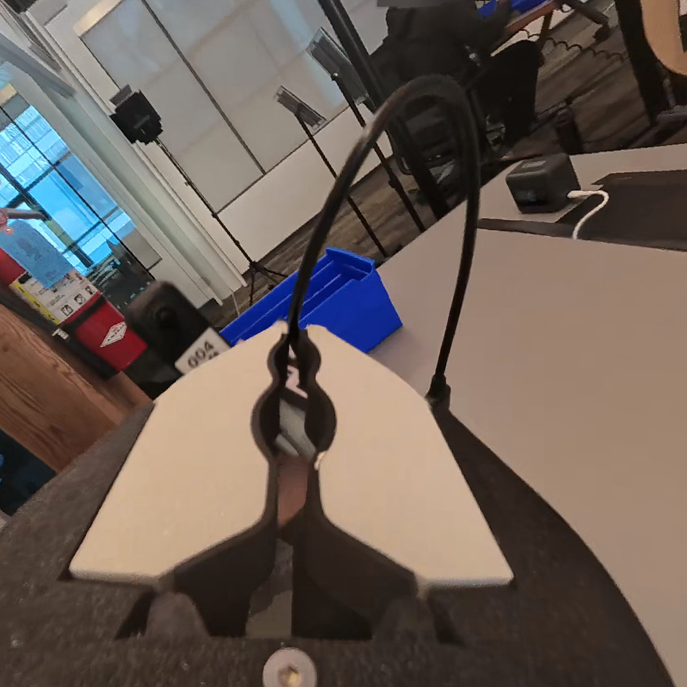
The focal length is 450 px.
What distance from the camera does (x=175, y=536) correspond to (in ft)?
0.210

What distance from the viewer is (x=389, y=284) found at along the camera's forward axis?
77.5 cm

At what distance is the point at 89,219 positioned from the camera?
4480mm

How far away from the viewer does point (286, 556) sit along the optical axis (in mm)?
409

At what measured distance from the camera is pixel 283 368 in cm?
11.7

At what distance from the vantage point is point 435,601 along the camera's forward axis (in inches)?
2.41

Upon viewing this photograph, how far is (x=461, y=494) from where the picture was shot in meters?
0.077

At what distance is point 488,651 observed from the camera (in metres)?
0.056

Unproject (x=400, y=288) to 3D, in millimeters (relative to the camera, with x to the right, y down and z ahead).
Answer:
(83, -83, 738)

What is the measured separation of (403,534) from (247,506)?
0.025 metres

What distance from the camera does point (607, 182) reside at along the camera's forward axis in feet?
2.087

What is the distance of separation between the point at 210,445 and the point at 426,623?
46 mm

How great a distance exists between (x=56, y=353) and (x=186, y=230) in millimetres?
4338

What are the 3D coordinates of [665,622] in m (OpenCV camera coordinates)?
(0.161, 0.144, 0.244)

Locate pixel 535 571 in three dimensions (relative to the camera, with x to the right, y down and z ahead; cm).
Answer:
(2.7, 3.3, 6.6)
